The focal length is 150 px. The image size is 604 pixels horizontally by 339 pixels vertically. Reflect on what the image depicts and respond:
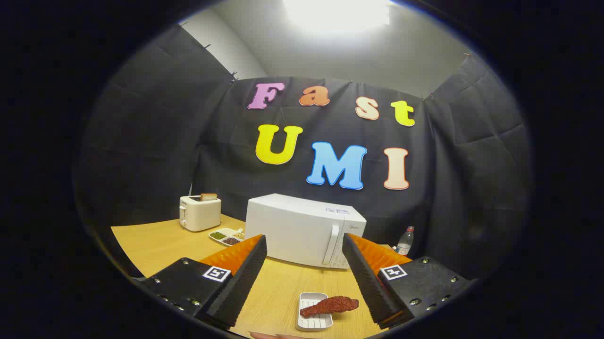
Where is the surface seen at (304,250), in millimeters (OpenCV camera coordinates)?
(-9, 284, 452)

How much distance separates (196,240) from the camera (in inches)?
18.10

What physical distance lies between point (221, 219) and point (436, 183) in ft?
4.34

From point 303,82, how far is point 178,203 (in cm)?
143.7

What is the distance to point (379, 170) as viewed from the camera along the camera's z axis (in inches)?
33.02

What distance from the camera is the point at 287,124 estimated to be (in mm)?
990

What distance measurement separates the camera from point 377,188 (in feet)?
2.69

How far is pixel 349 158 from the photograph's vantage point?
0.89 metres

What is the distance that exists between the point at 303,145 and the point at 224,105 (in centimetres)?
78.1

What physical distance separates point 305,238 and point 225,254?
39.4 centimetres

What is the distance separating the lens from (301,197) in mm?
904

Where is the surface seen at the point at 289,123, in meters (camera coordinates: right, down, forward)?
(-0.121, -0.406, 0.991)

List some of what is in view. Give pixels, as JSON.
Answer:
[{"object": "reddish-brown food", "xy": [330, 305]}, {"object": "small ridged white tray", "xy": [313, 320]}]

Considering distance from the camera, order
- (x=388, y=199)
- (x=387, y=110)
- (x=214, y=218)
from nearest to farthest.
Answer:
(x=214, y=218)
(x=388, y=199)
(x=387, y=110)

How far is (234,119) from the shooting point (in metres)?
1.01

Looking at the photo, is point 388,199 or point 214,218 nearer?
point 214,218

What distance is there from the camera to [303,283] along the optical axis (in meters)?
0.36

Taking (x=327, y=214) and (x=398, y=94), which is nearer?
(x=327, y=214)
